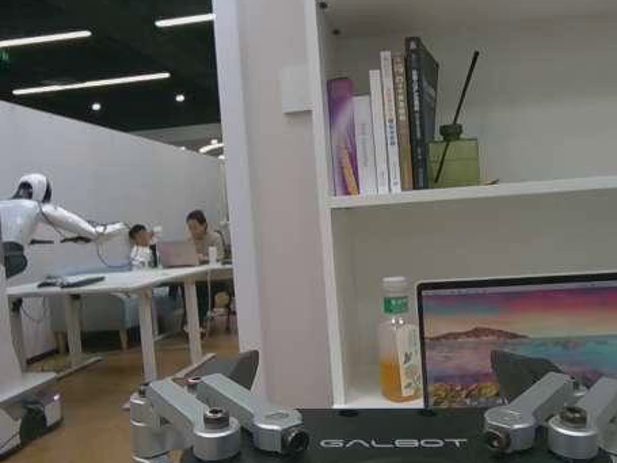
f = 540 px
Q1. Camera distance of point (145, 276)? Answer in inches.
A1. 154.1 inches

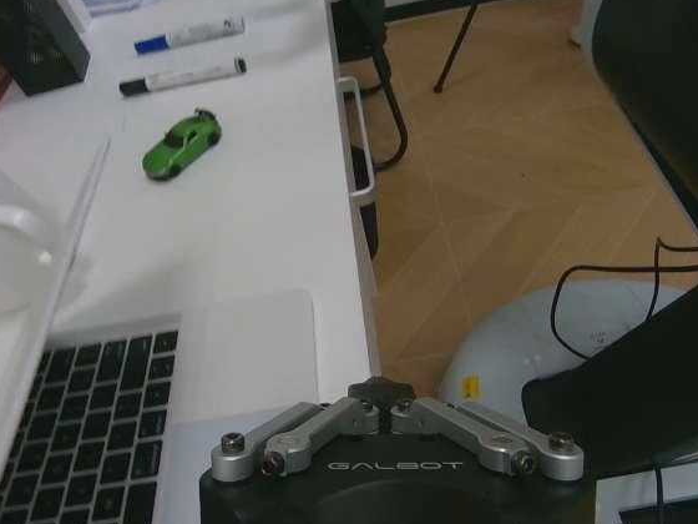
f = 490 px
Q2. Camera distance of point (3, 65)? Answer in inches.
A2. 22.5 inches

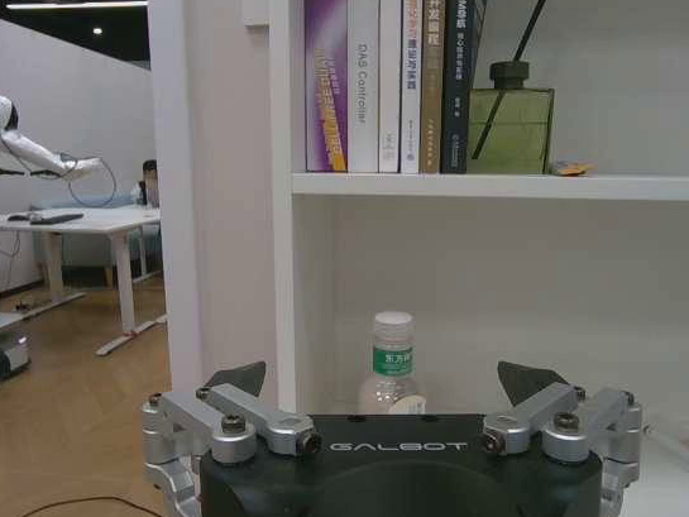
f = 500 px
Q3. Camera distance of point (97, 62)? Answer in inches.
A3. 186.4 inches

